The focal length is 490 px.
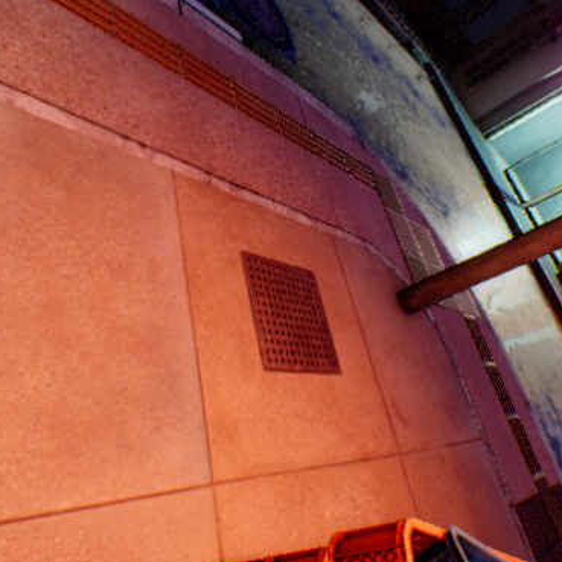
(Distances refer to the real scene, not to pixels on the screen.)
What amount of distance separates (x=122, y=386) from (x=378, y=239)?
116 inches

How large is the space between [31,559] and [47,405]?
1.30 feet

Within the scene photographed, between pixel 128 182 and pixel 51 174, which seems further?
pixel 128 182

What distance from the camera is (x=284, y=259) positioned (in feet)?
9.86

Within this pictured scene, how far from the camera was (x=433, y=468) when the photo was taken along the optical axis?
3327mm

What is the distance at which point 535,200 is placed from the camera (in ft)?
42.2

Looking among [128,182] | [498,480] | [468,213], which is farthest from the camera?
[468,213]

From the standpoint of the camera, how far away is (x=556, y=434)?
654 centimetres

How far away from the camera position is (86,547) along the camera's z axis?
5.09 ft

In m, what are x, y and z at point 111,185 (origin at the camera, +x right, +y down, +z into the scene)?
(-0.77, -0.45, 2.16)

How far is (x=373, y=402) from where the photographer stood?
3108 mm

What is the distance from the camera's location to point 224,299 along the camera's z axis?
8.01 feet

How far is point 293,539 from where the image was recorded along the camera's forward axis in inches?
85.9

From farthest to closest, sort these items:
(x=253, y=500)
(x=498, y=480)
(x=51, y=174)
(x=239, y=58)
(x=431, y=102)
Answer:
(x=431, y=102) → (x=498, y=480) → (x=239, y=58) → (x=253, y=500) → (x=51, y=174)

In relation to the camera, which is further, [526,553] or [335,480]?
[526,553]

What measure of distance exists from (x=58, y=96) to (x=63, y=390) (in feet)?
4.31

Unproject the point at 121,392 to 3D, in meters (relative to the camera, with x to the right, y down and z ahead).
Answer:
(-0.58, 0.38, 1.82)

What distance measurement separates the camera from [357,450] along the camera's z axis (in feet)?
9.11

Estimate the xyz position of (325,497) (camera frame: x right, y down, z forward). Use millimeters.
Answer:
(200, 967, 2434)

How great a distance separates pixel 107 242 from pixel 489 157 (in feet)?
43.2

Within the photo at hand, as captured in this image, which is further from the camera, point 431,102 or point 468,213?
point 431,102

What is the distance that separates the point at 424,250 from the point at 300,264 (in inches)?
95.1

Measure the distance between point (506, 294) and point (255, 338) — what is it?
6.64 meters
